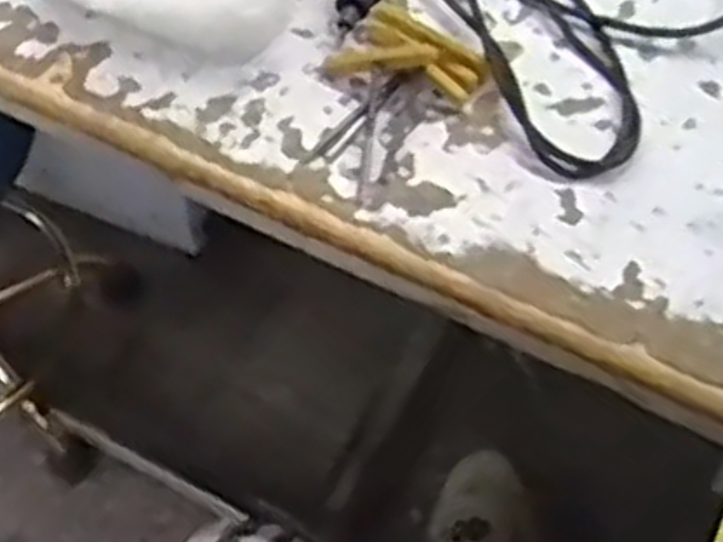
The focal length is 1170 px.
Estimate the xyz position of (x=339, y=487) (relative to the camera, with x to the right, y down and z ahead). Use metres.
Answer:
(-0.027, 0.238, 1.336)

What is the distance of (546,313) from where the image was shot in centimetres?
58.9

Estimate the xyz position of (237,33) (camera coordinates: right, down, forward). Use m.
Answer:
(-0.069, -0.132, 0.639)

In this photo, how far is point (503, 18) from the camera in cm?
67.6

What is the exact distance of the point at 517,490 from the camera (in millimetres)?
1167

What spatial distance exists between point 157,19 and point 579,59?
23.7cm

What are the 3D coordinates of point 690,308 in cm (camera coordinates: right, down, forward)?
(15.5, 1.6, 58.5)

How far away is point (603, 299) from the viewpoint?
58.9cm

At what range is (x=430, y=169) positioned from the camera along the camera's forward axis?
24.55 inches

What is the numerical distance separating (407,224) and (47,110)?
0.22 metres

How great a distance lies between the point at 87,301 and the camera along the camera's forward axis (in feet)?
4.18

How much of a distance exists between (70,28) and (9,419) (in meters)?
0.68

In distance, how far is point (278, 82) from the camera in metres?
0.65

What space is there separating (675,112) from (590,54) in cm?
5.6

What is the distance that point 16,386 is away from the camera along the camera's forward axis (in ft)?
4.15

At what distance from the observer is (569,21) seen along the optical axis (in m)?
0.67

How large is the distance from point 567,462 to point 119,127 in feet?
2.66
